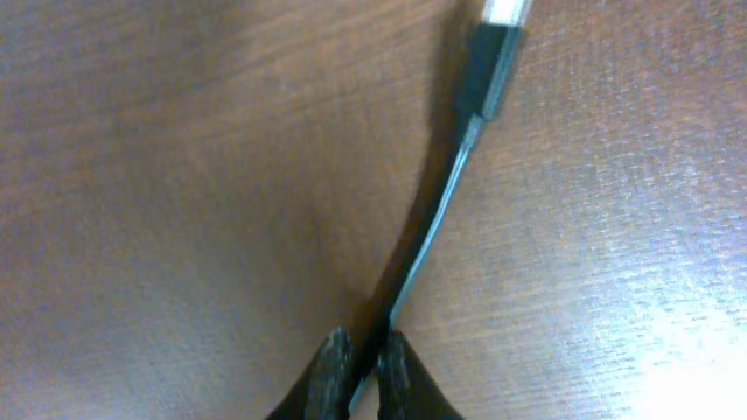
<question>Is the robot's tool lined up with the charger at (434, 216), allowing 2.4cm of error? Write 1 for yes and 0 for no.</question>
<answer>0</answer>
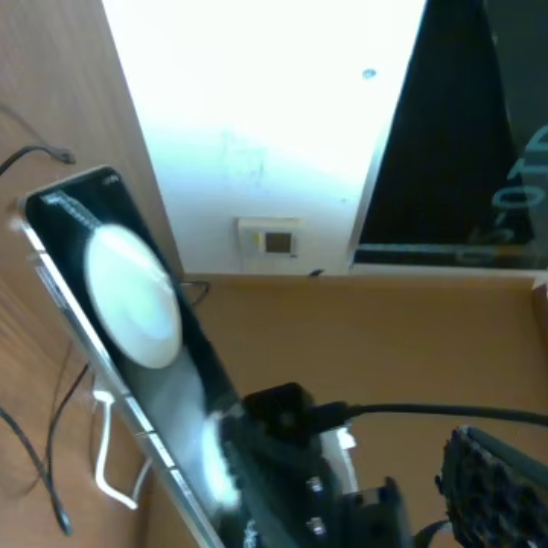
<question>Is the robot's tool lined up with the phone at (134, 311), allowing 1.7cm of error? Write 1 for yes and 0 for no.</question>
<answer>0</answer>
